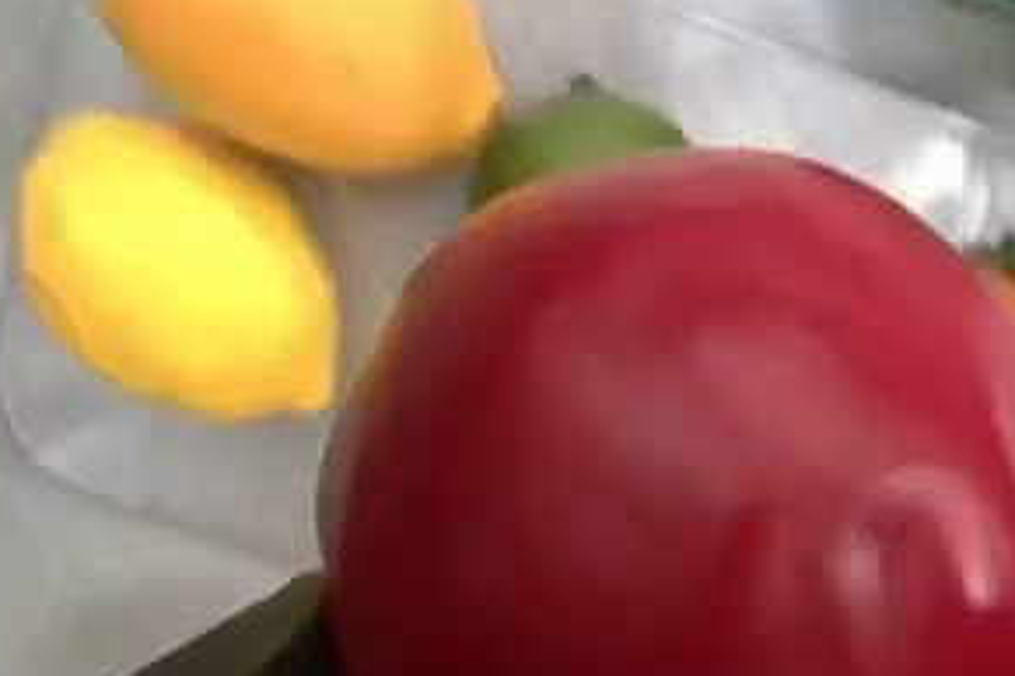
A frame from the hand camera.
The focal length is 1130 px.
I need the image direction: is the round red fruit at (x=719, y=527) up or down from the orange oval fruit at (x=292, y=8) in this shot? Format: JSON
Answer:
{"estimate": "down"}
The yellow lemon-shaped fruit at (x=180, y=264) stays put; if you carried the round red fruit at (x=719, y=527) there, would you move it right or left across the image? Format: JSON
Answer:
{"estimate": "left"}
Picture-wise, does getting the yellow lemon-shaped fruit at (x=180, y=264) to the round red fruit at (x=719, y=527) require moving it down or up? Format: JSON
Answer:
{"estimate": "down"}
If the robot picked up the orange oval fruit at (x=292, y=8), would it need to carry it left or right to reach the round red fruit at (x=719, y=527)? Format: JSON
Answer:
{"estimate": "right"}
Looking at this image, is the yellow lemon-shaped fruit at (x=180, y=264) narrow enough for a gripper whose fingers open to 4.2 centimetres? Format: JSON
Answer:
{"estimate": false}
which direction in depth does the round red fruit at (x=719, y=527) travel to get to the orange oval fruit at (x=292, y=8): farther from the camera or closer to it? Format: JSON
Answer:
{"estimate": "farther"}
